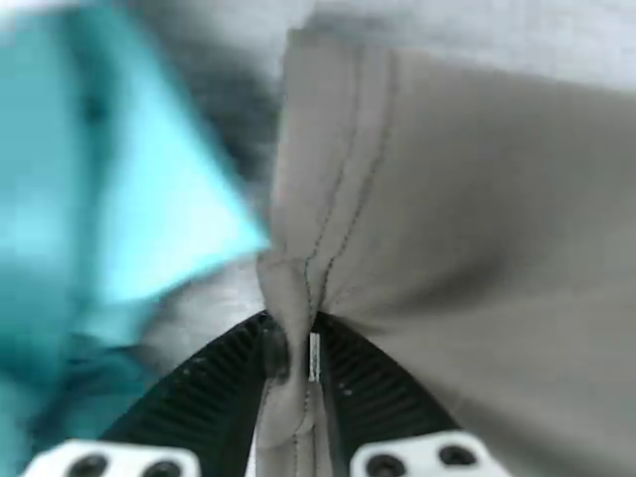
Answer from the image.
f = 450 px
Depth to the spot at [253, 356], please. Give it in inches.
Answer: 4.1 inches
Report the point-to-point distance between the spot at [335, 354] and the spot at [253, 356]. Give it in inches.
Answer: 0.7 inches
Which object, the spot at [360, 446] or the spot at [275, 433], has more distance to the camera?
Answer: the spot at [275, 433]
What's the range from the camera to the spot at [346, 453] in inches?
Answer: 3.0 inches
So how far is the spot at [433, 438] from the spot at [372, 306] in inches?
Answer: 2.2 inches
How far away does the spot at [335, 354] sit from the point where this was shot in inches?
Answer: 4.1 inches
